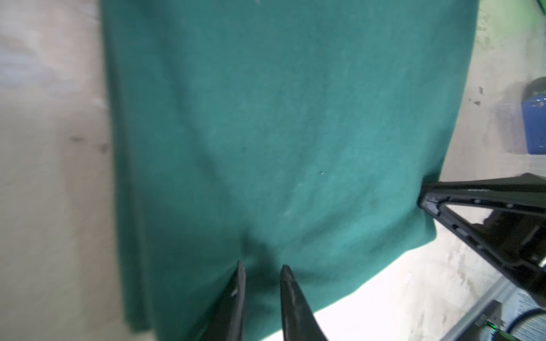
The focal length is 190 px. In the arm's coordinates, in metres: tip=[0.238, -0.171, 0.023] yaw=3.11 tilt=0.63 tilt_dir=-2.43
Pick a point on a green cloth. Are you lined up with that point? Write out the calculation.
Green cloth: at (285, 108)
Going straight down, the gripper lands at: (250, 262)
Gap right in the picture ≈ 0.011 m
Gap up in the picture ≈ 0.076 m
Picture right, in the arm's axes = (cos(yaw), sin(yaw)) = (cos(3.11), sin(3.11)) = (-1.000, 0.032)
Picture up, in the arm's axes = (-sin(yaw), cos(yaw)) = (-0.032, -1.000)
Move = gap right * picture right + gap up * picture up = 0.011 * (-1.000, 0.032) + 0.076 * (-0.032, -1.000) = (-0.013, -0.076) m
New position = tip + move = (0.238, -0.171) + (-0.013, -0.076) = (0.225, -0.247) m
Length of the move = sqrt((-0.013)^2 + (-0.076)^2) = 0.077 m
Lined up (within 0.02 m)? 0.077 >= 0.02, so no
